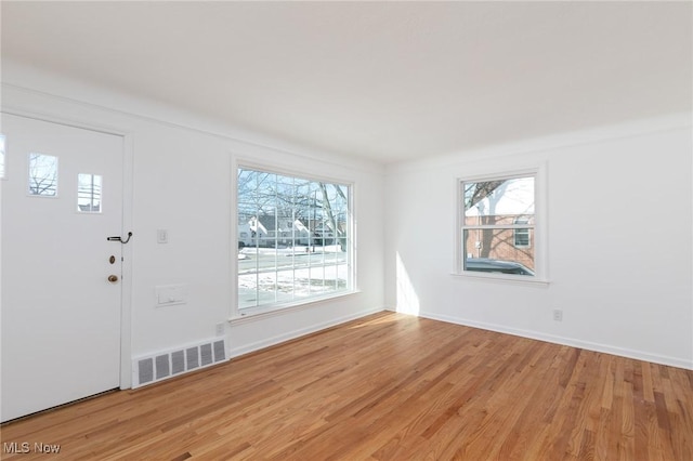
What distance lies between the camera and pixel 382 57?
6.81 feet

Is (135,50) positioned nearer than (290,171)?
Yes

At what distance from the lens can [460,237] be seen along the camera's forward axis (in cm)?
450

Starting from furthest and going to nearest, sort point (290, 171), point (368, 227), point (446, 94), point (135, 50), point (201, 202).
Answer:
point (368, 227)
point (290, 171)
point (201, 202)
point (446, 94)
point (135, 50)

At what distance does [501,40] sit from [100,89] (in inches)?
114

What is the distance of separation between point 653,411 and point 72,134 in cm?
469

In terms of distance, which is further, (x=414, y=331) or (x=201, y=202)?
(x=414, y=331)

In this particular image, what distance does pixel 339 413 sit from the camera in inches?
88.7

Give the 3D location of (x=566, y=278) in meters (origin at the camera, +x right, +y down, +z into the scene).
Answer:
(2.50, 0.55, 3.64)

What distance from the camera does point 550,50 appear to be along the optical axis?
1987 mm

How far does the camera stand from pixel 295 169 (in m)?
3.91

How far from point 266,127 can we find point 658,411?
13.2 feet

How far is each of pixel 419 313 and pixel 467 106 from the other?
121 inches

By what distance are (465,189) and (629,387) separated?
2740 mm

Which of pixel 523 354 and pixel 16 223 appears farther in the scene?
pixel 523 354

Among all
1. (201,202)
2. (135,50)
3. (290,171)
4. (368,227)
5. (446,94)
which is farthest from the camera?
(368,227)

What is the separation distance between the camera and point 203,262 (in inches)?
122

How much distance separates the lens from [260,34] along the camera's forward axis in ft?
6.05

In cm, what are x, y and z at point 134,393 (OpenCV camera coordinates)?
(-168, 129, 254)

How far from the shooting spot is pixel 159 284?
282 cm

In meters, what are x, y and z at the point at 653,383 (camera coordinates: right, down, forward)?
(2.58, 1.29, 2.69)

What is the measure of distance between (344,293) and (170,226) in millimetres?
2484

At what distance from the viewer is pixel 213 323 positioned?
10.4 ft
